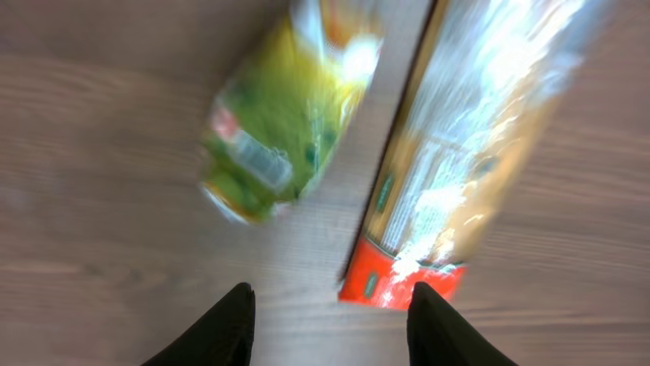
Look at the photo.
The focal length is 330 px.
To reach the barcode at x=262, y=161, the hand has to go left.
Depth-wise, along the approach, the barcode at x=262, y=161 lies in front of the fingers by 10.3 cm.
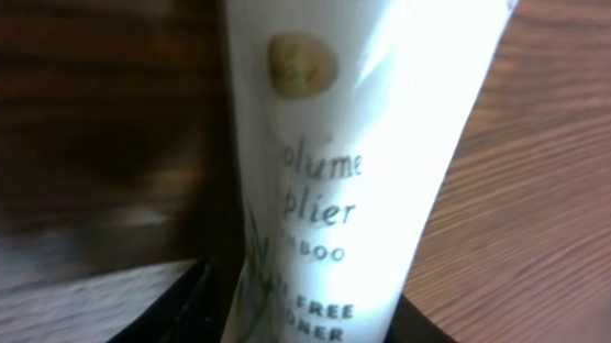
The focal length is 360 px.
To reach the tube at x=366, y=24, the hand has to go right.
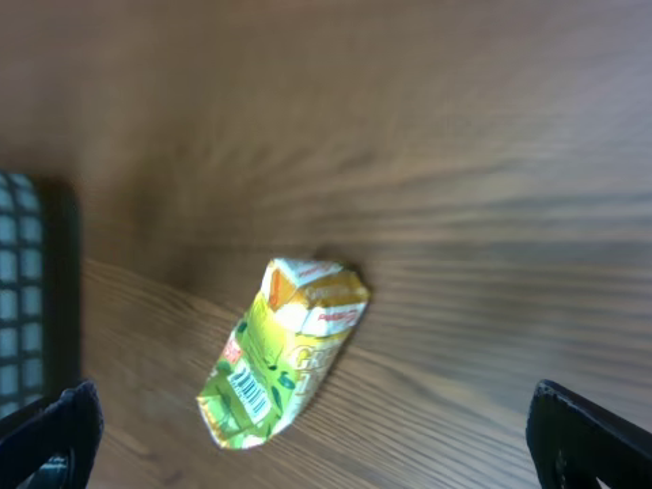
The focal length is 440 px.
To reach the barcode at x=249, y=389, the hand has to go left.
